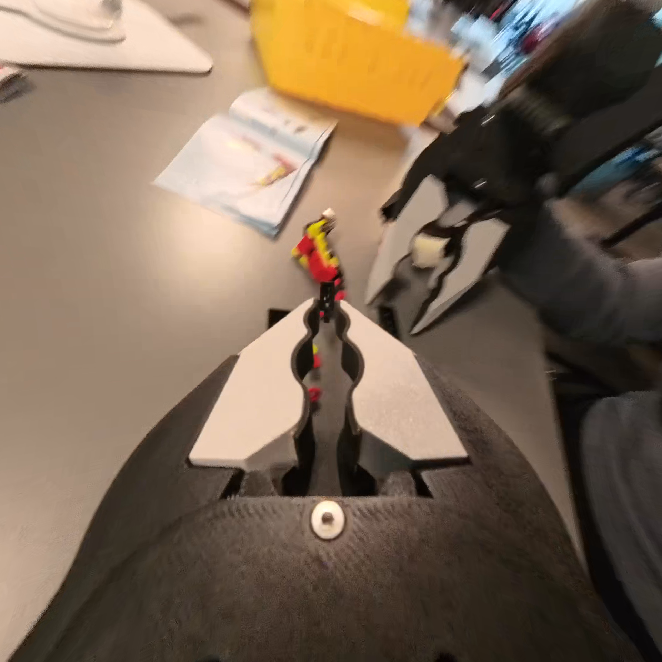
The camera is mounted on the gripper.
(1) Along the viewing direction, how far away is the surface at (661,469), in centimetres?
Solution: 24.8 cm
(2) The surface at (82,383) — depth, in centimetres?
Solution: 13.8 cm
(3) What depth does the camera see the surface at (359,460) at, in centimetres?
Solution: 7.6 cm
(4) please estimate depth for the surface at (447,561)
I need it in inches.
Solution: 1.8 in
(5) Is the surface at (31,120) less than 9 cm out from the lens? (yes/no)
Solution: no
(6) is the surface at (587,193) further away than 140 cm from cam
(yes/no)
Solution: yes
